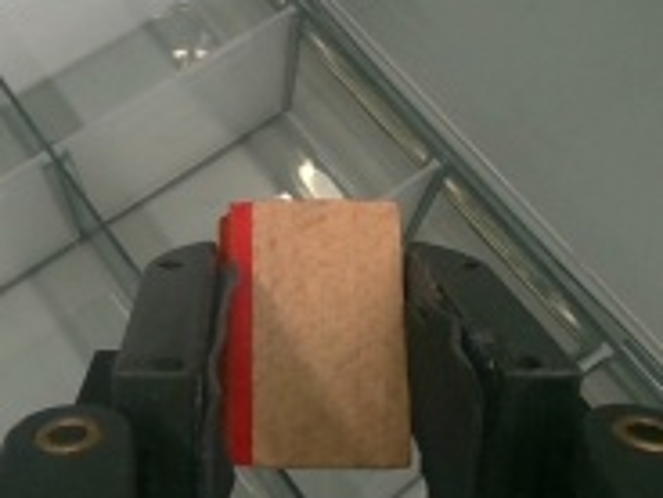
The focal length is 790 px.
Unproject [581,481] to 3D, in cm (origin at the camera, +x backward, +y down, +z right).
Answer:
(-6.9, 2.0, 2.1)

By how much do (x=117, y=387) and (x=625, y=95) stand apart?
0.19 meters

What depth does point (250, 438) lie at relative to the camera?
0.09 m

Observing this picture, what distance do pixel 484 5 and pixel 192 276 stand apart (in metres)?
0.16

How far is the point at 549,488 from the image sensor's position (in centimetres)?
7.4

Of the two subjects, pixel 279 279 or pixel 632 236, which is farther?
pixel 632 236

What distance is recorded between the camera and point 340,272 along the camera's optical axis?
87mm

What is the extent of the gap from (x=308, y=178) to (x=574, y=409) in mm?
139

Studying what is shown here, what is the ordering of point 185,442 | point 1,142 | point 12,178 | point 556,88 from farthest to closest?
1. point 556,88
2. point 1,142
3. point 12,178
4. point 185,442

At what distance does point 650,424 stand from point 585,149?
151mm

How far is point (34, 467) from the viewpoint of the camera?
61 mm

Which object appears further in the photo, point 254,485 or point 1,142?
point 1,142

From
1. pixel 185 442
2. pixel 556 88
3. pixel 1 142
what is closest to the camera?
pixel 185 442

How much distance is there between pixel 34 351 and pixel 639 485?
0.488 feet

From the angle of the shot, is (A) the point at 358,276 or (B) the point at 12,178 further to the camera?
(B) the point at 12,178

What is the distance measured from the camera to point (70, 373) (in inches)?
7.00

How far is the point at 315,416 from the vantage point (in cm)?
8.5

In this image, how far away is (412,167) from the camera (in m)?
0.21

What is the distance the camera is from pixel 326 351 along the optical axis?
86mm

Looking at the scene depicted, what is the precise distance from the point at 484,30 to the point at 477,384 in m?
0.17

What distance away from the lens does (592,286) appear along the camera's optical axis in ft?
0.63

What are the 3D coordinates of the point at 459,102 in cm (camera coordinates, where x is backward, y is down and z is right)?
(-21.0, -3.8, 3.3)

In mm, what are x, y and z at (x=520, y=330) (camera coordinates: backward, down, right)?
(-78, 8, 18)
